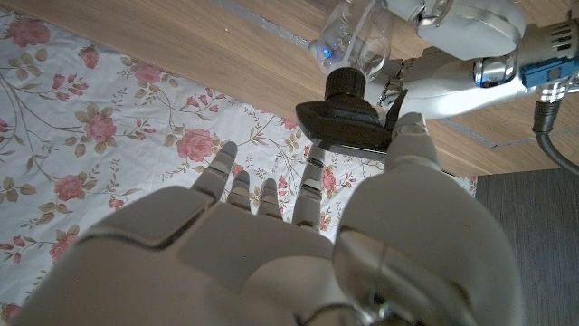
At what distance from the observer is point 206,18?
32.4 cm

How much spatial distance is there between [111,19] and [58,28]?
177mm

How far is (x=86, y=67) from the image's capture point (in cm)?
44.2

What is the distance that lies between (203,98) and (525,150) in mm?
815

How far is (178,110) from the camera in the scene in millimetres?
496

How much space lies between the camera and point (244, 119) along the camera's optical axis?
554 millimetres

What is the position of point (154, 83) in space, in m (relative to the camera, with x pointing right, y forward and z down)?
(-0.336, 0.487, -0.193)

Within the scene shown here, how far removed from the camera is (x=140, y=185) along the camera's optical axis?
0.453 meters

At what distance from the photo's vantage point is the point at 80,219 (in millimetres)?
410

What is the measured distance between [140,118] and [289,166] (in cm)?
37.8

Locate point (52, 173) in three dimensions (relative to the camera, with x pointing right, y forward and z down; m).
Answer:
(-0.483, 0.406, 0.006)

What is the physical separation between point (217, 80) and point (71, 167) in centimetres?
34.4

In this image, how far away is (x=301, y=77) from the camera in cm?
40.7

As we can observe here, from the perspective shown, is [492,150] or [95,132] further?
[492,150]

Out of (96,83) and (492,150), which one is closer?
(96,83)

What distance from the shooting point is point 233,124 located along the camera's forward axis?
0.541 m

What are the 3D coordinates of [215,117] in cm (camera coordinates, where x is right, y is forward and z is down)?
(-20.1, 52.5, -12.8)

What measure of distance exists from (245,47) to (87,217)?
1.480 ft

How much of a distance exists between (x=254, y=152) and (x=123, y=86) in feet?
1.079

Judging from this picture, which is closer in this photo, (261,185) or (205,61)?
(205,61)

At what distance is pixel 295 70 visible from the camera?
15.51 inches
